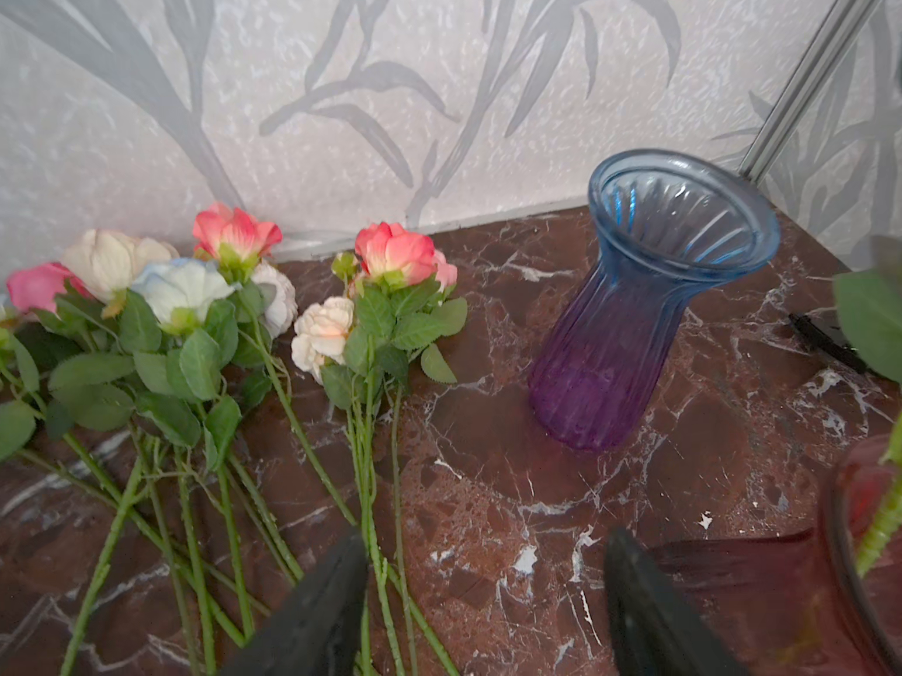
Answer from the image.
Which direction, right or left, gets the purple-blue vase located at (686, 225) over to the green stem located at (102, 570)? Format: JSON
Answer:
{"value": "left"}
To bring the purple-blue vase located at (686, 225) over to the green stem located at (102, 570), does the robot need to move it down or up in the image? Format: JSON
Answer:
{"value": "down"}
